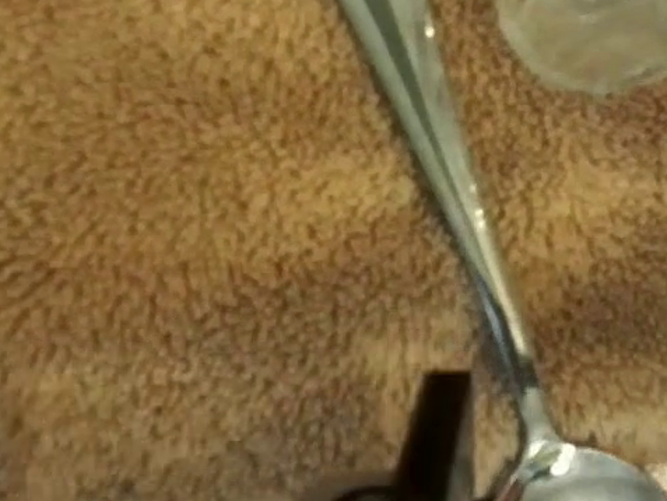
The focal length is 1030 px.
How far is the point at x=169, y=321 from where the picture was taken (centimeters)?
That's 17.3 cm.
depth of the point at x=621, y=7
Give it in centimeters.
The point at x=621, y=7 sits about 15.6 cm away.
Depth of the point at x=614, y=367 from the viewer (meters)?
Depth: 0.185 m.
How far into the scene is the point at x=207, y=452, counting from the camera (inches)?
It's about 6.8 in away.
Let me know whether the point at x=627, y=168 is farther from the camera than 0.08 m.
yes
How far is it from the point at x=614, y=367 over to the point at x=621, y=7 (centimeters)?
That's roughly 6.7 cm.
